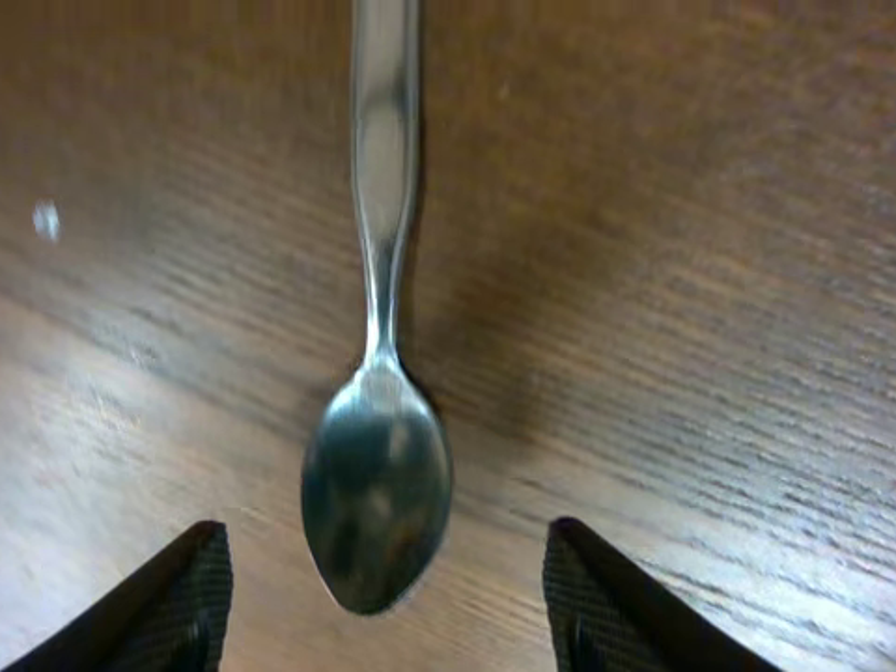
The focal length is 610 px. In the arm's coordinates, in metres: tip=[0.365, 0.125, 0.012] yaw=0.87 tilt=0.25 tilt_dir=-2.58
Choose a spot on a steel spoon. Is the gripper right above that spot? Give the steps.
Steel spoon: at (379, 475)
Spot straight below the gripper: (402, 507)
Error right in the image ≈ -0.005 m
Error up in the image ≈ 0.005 m
Image right, in the arm's axes = (cos(yaw), sin(yaw)) = (cos(0.87), sin(0.87)) = (0.645, 0.764)
Image up, in the arm's axes = (-sin(yaw), cos(yaw)) = (-0.764, 0.645)
Move = error right × image right + error up × image up = -0.005 × (0.645, 0.764) + 0.005 × (-0.764, 0.645) = (-0.007, -0.001) m
Goal = tip + move = (0.365, 0.125) + (-0.007, -0.001) = (0.358, 0.124) m
Distance to move = √((-0.007)² + (-0.001)²) = 0.007 m
Lined up (within 0.02 m)? 0.007 < 0.02, so yes
